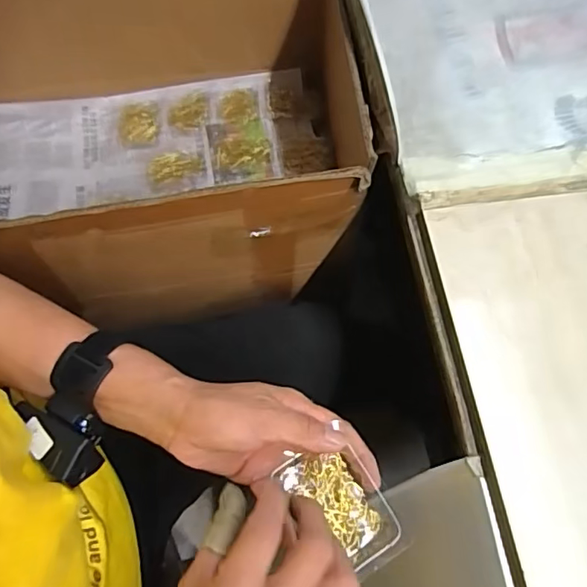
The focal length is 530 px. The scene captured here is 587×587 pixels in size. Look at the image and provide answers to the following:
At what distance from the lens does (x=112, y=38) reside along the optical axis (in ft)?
2.075

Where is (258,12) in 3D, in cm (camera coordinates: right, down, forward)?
(-4.5, -34.1, 63.9)

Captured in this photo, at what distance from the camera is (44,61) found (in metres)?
0.649

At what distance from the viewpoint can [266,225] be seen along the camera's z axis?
482 mm

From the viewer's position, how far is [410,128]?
44.1cm

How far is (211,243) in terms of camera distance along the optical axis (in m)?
0.492

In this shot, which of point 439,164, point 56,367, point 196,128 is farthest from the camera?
point 196,128

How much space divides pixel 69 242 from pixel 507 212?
361 mm

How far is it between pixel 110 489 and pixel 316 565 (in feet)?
0.723

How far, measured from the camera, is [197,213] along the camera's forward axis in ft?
1.467

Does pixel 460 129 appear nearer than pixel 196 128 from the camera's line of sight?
Yes

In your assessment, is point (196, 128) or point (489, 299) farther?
point (196, 128)

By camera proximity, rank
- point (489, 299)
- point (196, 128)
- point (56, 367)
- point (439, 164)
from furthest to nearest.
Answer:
point (196, 128)
point (439, 164)
point (489, 299)
point (56, 367)

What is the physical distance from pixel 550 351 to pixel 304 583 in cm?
22.6

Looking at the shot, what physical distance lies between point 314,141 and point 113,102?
0.279 metres

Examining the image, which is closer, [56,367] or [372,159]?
[56,367]

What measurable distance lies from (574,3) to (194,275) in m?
0.428

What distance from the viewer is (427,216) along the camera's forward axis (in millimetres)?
414

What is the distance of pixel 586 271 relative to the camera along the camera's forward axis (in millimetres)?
392

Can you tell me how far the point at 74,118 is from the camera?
685 mm

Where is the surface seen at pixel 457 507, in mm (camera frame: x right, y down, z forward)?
(109, 143, 360)

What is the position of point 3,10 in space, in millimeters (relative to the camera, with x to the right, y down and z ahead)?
(-327, -318, 580)

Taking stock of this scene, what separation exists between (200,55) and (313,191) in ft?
1.116
